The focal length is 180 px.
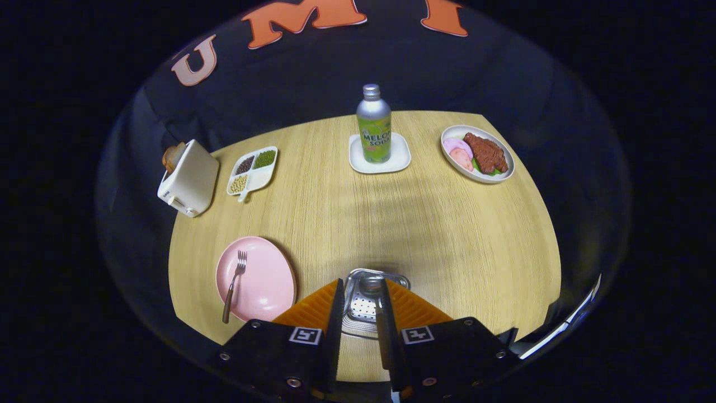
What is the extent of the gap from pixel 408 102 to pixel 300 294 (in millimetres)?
697

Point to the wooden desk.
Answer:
(392,223)

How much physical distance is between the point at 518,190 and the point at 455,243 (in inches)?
9.07

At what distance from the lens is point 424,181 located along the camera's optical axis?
0.354 meters

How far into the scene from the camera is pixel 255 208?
37.8 centimetres

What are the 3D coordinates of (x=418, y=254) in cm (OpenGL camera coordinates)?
(9.4, -8.9, -28.9)

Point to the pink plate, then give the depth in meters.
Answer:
[260,280], 0.288 meters

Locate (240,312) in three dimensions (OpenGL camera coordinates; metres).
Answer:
(-0.243, -0.237, -0.245)

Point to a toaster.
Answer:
[187, 178]

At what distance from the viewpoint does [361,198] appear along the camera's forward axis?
355 mm

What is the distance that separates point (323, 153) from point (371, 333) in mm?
460

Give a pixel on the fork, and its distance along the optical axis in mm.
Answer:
(230, 294), 254 mm

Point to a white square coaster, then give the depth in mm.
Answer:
(400,158), 389 mm

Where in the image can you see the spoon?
[381, 327]

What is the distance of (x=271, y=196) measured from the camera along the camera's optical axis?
1.282 ft

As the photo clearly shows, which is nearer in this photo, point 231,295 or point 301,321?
point 301,321

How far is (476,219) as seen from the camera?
0.297m

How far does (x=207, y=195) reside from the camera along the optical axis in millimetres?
384

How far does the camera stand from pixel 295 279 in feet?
0.960

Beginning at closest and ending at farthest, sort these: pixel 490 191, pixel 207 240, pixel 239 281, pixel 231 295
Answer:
pixel 231 295
pixel 239 281
pixel 490 191
pixel 207 240

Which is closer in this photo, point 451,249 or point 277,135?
point 451,249

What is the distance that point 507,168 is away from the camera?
322 mm

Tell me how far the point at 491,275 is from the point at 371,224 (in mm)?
252
